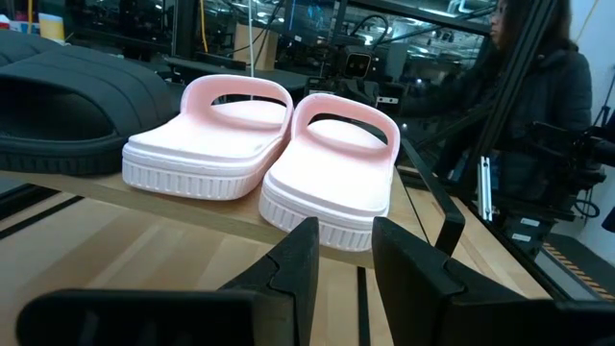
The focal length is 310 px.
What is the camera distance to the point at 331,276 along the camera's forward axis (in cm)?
41.0

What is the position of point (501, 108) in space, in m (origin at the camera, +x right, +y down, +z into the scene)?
(0.424, -0.151, 0.686)

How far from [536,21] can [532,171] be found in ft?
1.15

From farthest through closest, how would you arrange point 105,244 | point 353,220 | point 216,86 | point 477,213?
point 477,213
point 105,244
point 216,86
point 353,220

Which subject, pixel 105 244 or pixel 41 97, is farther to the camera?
pixel 105 244

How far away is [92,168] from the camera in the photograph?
192mm

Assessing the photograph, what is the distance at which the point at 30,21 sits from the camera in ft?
7.16

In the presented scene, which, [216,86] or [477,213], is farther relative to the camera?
[477,213]

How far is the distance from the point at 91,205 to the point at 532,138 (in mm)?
925

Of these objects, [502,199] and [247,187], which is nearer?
[247,187]

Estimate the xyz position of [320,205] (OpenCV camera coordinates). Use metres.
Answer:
(0.006, 0.017, 0.178)

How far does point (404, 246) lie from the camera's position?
80 mm

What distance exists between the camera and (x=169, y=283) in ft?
1.11

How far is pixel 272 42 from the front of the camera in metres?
1.42

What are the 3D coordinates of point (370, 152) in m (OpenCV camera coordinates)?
(0.054, -0.021, 0.279)

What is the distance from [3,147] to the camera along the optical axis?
0.18 m

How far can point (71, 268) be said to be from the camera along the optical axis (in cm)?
33.0

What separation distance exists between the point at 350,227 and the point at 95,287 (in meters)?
0.29

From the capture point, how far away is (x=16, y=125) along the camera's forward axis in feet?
0.65

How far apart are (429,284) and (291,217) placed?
0.12m

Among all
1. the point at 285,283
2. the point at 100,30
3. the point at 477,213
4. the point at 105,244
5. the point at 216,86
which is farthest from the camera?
the point at 100,30

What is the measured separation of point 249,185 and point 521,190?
0.82 metres

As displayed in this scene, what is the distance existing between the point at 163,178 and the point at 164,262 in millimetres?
231
